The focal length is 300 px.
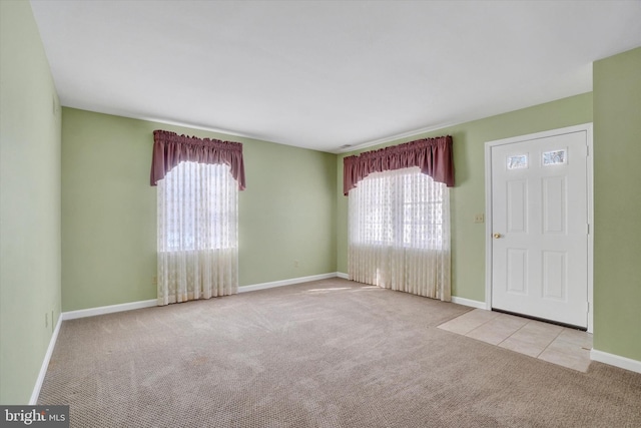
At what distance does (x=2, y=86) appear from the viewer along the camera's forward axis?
1402mm

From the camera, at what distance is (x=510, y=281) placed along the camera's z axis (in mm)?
3848

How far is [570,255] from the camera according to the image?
133 inches

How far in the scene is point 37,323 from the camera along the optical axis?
2.19 metres

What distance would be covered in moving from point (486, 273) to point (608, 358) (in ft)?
5.25

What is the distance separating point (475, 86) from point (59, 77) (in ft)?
13.6

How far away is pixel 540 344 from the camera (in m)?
2.95

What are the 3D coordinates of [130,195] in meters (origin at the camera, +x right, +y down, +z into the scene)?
(-2.58, -0.25, 4.06)

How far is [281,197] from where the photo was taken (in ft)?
18.1

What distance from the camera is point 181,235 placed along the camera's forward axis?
14.3 ft

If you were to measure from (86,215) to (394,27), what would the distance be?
4055 mm

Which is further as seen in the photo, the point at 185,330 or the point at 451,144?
the point at 451,144

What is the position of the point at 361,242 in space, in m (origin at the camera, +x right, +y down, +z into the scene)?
(0.78, 0.54, 5.76)

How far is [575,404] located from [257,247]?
14.1 ft

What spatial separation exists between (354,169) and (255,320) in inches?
134

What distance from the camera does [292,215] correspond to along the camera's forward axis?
18.6 ft

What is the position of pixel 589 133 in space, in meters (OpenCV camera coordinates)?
(2.93, -0.87, 3.25)

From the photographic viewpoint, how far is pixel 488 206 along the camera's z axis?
4047mm

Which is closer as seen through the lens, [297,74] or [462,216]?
[297,74]

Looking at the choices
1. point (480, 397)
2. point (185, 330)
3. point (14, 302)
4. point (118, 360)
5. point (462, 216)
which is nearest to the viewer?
point (14, 302)

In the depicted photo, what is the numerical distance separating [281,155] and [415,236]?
277 centimetres

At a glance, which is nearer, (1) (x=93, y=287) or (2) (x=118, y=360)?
(2) (x=118, y=360)

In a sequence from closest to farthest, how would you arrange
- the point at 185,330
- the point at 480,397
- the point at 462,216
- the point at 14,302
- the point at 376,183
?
the point at 14,302
the point at 480,397
the point at 185,330
the point at 462,216
the point at 376,183
